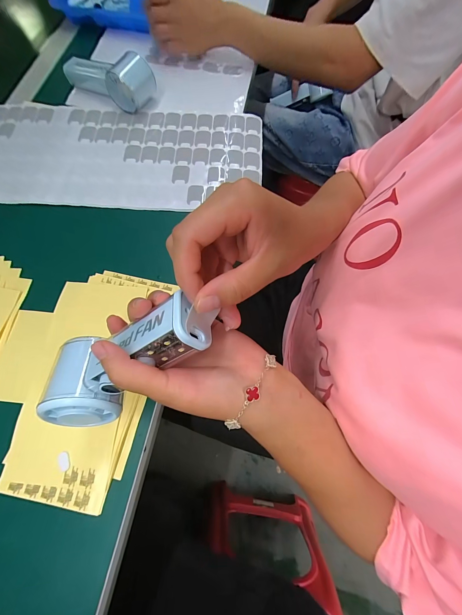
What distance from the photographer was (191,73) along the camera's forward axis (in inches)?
18.42

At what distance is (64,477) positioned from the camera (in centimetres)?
25.4

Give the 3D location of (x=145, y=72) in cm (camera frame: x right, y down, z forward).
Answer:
(-13.4, -36.8, 39.9)

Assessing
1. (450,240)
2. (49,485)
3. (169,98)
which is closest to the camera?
(450,240)

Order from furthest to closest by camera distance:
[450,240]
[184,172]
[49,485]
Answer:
[184,172] → [49,485] → [450,240]

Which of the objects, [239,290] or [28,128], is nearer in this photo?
[239,290]

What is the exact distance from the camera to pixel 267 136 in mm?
639

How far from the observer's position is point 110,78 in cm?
38.2

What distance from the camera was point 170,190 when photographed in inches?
14.67

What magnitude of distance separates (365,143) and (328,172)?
0.097 meters

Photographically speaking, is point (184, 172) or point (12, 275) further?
point (184, 172)

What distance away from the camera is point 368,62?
0.386m

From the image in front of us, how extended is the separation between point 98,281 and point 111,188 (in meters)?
0.147

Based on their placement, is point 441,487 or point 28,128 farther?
point 28,128

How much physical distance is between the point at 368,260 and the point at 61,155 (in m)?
0.464

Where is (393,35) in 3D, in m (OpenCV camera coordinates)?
(0.220, -0.369, 0.346)

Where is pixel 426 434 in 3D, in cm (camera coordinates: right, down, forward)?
(11.8, 7.7, 15.4)

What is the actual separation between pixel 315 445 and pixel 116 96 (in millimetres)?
546

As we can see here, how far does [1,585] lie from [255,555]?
0.829 meters

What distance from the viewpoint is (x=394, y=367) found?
181 mm

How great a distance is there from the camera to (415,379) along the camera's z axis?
0.558 feet

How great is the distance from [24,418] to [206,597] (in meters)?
0.371

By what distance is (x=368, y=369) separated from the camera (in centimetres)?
19.3
